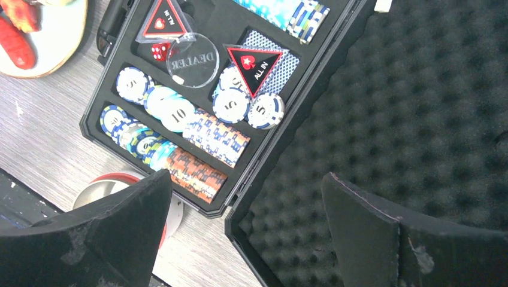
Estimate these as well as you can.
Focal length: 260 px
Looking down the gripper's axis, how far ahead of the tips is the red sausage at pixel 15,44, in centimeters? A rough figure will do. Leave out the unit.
24
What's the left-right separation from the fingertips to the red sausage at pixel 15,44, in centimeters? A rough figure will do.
31 to the left
